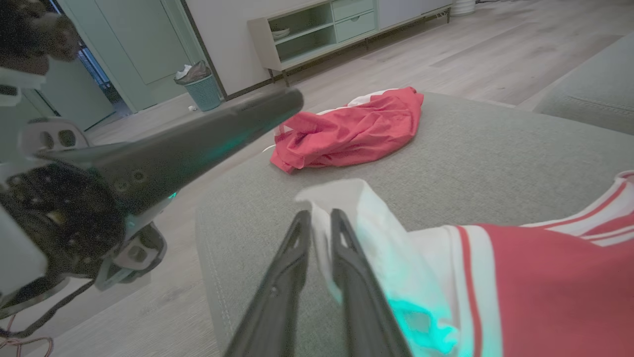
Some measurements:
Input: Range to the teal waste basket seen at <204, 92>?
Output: In this image, the depth of the teal waste basket seen at <204, 92> is roughly 2058 mm.
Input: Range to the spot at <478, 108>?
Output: In this image, the depth of the spot at <478, 108> is roughly 376 mm.
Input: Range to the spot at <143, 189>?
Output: In this image, the depth of the spot at <143, 189> is roughly 86 mm.
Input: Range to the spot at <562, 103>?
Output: In this image, the depth of the spot at <562, 103> is roughly 418 mm.
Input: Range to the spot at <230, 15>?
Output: In this image, the depth of the spot at <230, 15> is roughly 1880 mm.
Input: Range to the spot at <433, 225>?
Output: In this image, the depth of the spot at <433, 225> is roughly 216 mm.
